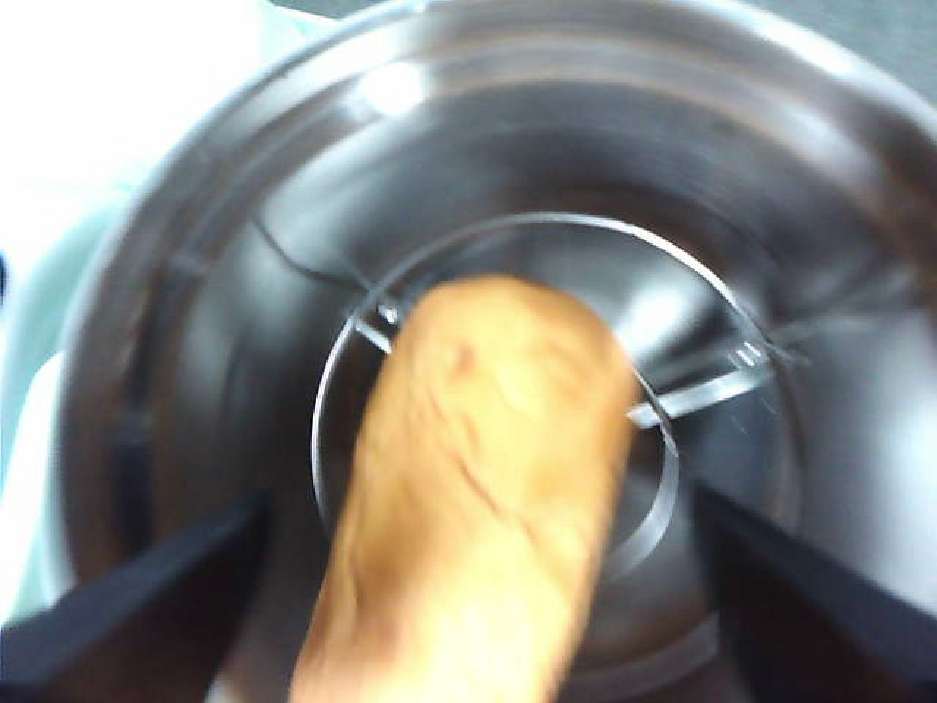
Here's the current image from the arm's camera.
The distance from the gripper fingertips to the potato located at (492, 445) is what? 2.5 cm.
